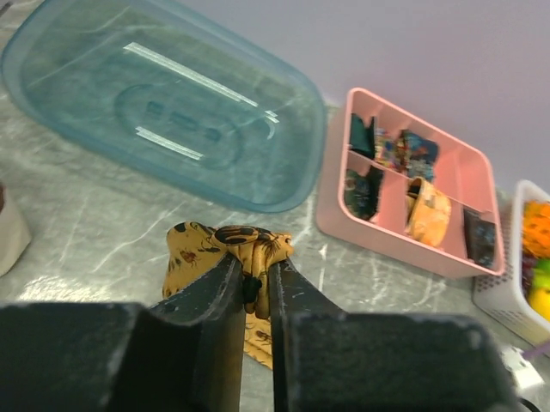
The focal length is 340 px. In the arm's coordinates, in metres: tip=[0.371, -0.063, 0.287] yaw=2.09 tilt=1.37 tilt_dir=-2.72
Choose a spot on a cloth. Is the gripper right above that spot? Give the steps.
Cloth: pixel (259, 240)
Going straight down, the gripper lands at: (260, 248)
Error right in the image ≈ -0.009 m
Error up in the image ≈ -0.005 m, after correcting for the viewing angle (in raw pixels, the point is above the landing spot)
Image right, in the arm's axes = (cos(yaw), sin(yaw)) = (cos(2.09), sin(2.09)) = (-0.496, 0.868)
Image up, in the arm's axes = (-sin(yaw), cos(yaw)) = (-0.868, -0.496)
Move = error right × image right + error up × image up = -0.009 × (-0.496, 0.868) + (-0.005) × (-0.868, -0.496) = (0.009, -0.005) m
Goal = tip + move = (0.371, -0.063) + (0.009, -0.005) = (0.380, -0.068) m
Distance to move = √(0.009² + (-0.005)²) = 0.010 m
Lined up (within 0.02 m)? 0.010 < 0.02, so yes
